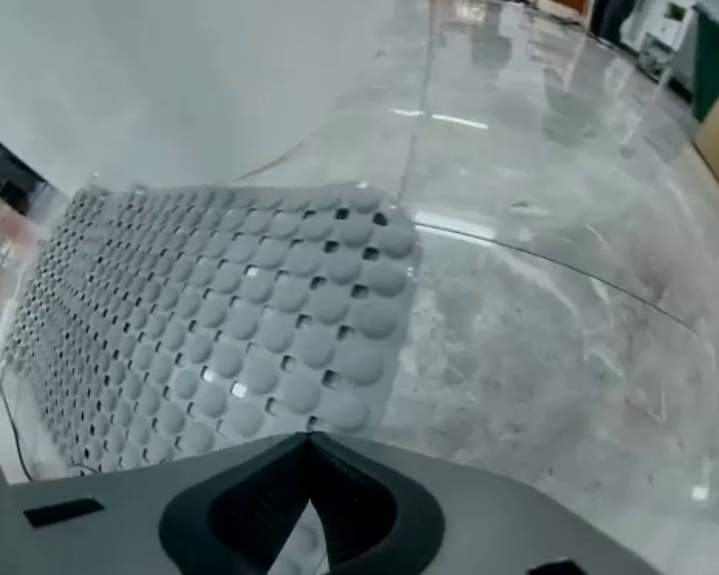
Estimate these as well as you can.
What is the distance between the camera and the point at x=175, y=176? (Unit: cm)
About 20.5 centimetres

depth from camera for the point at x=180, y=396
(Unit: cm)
About 11.9 centimetres

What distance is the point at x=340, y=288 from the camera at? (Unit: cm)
About 14.3 centimetres

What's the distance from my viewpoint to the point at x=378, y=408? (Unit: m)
About 0.114 metres

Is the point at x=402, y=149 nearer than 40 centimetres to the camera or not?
Yes

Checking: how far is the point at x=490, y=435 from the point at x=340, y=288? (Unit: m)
About 0.119 metres

